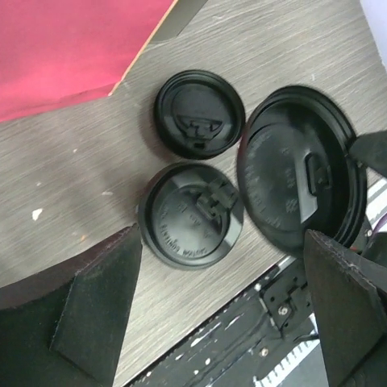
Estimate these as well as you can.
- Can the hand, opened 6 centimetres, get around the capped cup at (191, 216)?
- No
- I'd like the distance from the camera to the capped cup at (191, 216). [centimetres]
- Close to 27.7 centimetres.
